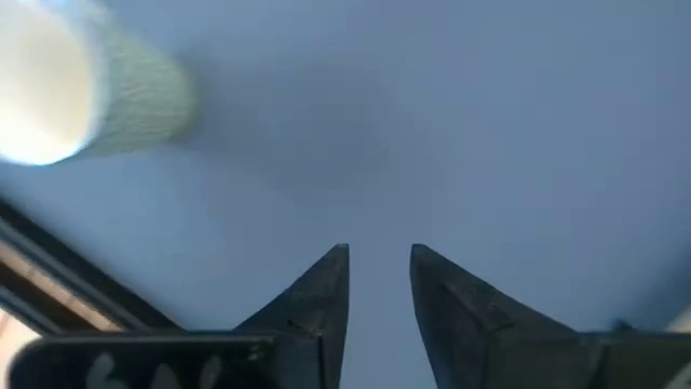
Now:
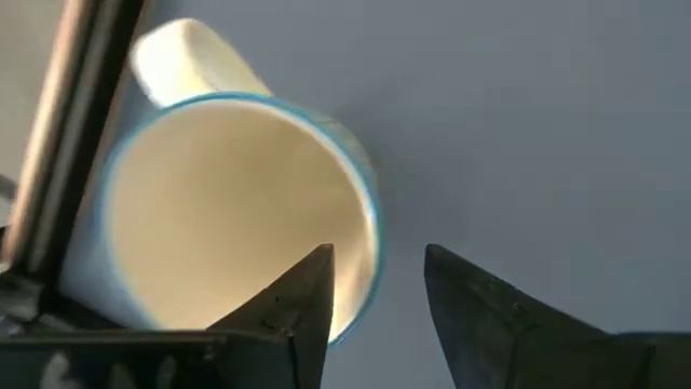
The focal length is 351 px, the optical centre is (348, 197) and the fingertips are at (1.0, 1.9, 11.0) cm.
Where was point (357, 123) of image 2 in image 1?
[195, 65]
